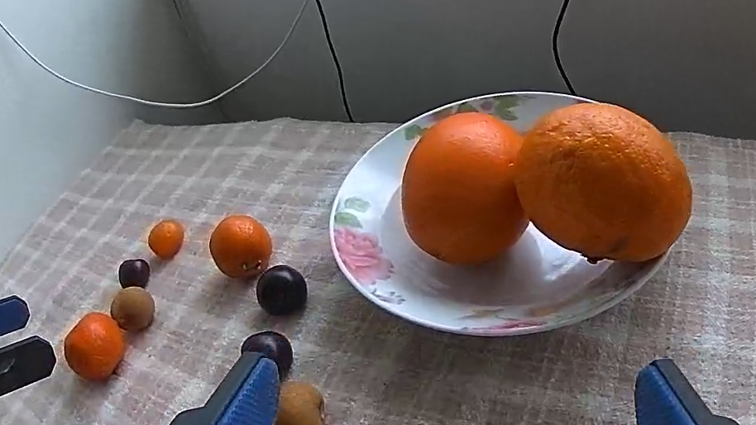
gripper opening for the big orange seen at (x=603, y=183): 7 centimeters
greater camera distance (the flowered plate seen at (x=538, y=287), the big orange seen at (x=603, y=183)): the flowered plate
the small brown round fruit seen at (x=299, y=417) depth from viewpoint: 19 centimeters
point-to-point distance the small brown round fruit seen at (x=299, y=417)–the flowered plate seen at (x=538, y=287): 12 centimeters
